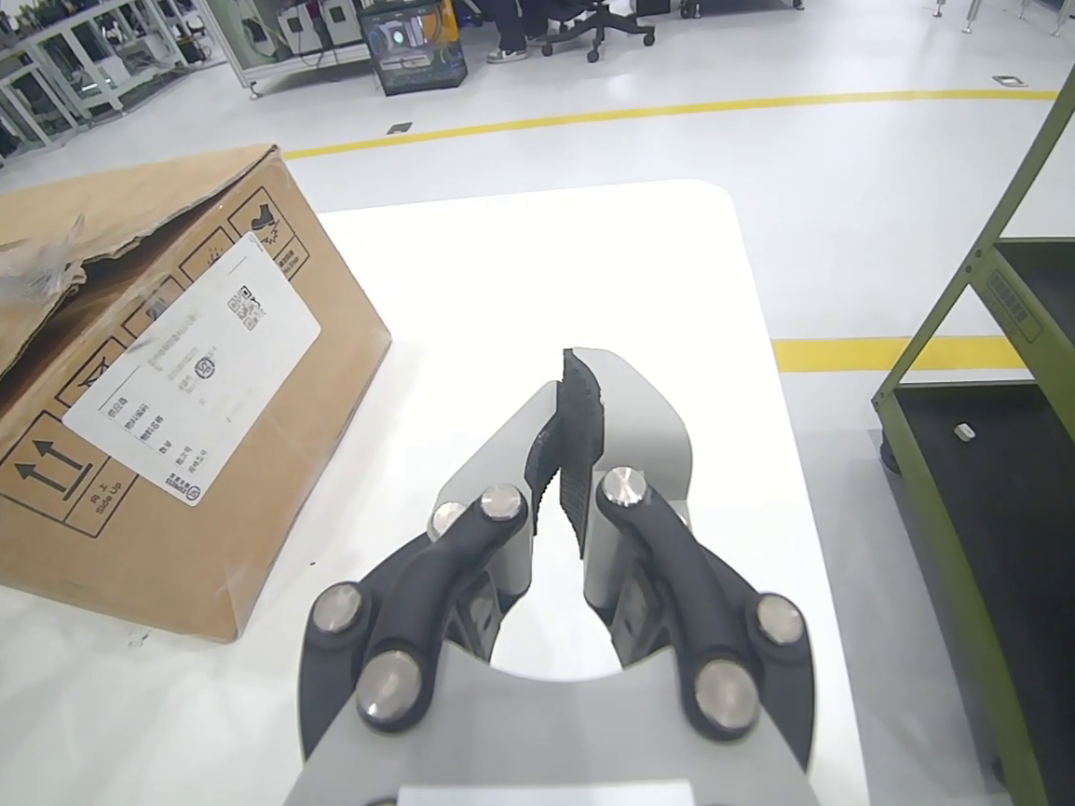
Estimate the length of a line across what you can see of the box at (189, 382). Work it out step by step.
True size ≈ 25.2 cm
Edge pixels: (189, 157), (189, 633)
Apparent size = 633 - 157 = 476 px
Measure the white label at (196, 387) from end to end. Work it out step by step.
True size ≈ 12.2 cm
Edge pixels: (125, 464), (291, 286)
Apparent size = sqrt((291 - 125)^2 + (464 - 286)^2) = 243 px
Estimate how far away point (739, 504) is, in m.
0.250
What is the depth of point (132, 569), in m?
0.187
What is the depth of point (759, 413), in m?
0.283
